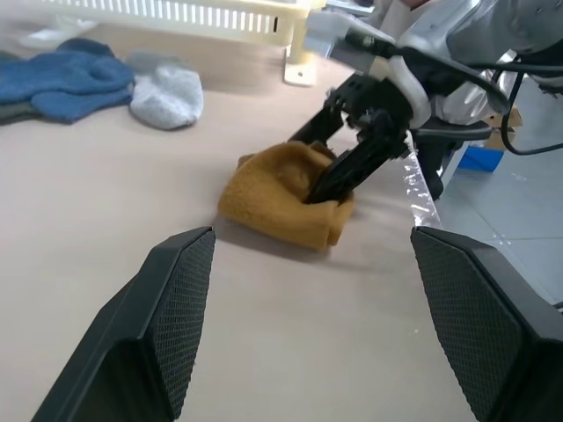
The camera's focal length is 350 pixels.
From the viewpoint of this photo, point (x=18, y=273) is 19.0 centimeters away.
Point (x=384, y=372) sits 17.2 centimeters from the camera.
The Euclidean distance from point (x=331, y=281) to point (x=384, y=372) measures 5.9 centimeters.
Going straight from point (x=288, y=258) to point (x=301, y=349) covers 6.1 centimeters.
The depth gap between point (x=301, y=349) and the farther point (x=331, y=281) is 3.6 centimeters.
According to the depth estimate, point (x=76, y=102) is 33.1 centimeters from the camera.
